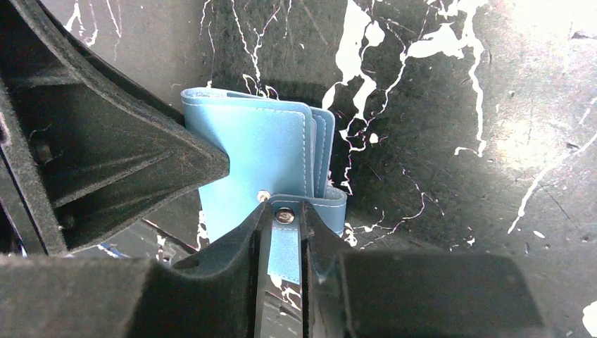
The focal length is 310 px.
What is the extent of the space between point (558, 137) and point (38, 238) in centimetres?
18.3

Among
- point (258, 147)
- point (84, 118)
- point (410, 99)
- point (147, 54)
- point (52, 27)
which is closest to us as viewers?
point (52, 27)

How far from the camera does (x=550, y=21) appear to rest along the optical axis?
9.6 centimetres

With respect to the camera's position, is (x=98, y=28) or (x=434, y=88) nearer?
(x=434, y=88)

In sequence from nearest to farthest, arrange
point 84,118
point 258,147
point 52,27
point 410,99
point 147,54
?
point 52,27
point 84,118
point 410,99
point 258,147
point 147,54

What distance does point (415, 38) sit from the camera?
11.3 cm

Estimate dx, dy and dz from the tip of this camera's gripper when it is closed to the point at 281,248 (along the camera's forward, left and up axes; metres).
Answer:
(0.020, 0.002, -0.025)

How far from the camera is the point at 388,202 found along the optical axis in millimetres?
150

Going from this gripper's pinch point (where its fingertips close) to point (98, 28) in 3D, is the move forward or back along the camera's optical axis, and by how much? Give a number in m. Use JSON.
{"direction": "forward", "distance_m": 0.026}

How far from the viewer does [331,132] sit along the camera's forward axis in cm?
13.9

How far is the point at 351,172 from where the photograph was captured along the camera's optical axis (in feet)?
0.494

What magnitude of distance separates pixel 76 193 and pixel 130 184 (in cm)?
2.5

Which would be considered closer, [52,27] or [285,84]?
[52,27]

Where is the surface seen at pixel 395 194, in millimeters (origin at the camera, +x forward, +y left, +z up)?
(146, -46, -11)

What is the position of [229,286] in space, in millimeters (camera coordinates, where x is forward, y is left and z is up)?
(66, 15, -25)

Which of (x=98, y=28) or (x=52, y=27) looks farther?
(x=98, y=28)

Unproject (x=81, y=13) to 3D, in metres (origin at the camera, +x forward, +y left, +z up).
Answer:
(0.175, 0.127, 0.092)

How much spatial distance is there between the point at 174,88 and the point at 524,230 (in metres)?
0.187

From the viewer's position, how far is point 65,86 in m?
0.094

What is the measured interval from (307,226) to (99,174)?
7.9 centimetres

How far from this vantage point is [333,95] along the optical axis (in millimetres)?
136

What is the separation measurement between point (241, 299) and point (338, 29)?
0.105 m

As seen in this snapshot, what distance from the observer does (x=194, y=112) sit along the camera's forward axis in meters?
0.147

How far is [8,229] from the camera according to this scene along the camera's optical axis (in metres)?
0.095

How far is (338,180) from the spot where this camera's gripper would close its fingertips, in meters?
0.032

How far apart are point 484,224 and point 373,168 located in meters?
0.054

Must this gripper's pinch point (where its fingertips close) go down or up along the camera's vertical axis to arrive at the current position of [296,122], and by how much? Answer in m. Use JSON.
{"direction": "up", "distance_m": 0.039}
